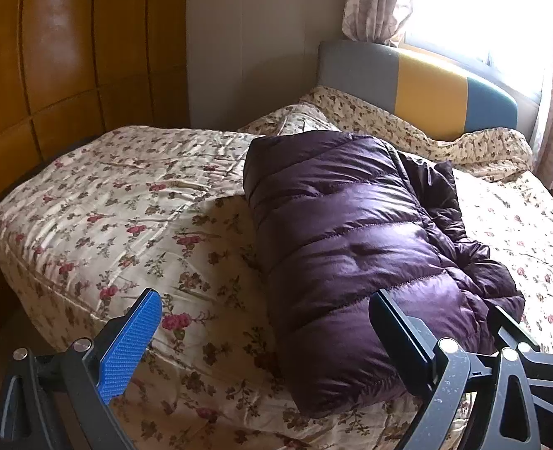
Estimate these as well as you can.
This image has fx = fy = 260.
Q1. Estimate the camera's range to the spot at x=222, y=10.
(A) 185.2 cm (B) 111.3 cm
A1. (B) 111.3 cm

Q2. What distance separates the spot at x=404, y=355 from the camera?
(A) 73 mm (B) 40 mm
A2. (A) 73 mm

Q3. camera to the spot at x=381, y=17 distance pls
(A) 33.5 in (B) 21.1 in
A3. (A) 33.5 in

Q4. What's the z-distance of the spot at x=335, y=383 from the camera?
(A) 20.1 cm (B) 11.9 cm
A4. (B) 11.9 cm

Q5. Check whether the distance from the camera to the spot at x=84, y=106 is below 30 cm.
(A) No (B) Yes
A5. (A) No

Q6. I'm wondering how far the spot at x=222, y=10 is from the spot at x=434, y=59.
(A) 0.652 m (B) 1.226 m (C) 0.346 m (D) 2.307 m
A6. (B) 1.226 m

